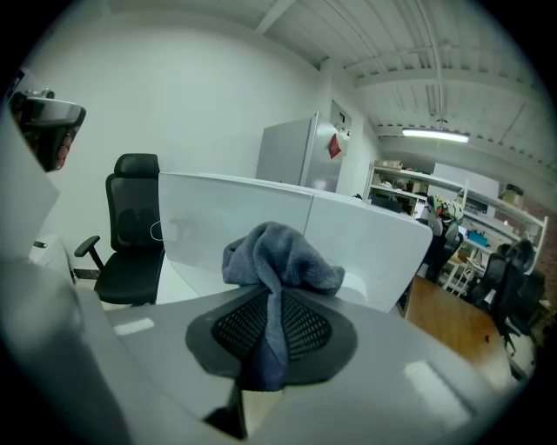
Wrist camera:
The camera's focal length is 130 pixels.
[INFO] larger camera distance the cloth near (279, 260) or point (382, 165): Point (382, 165).
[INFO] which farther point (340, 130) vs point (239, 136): Point (340, 130).
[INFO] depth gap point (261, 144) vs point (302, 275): 96.4 centimetres.
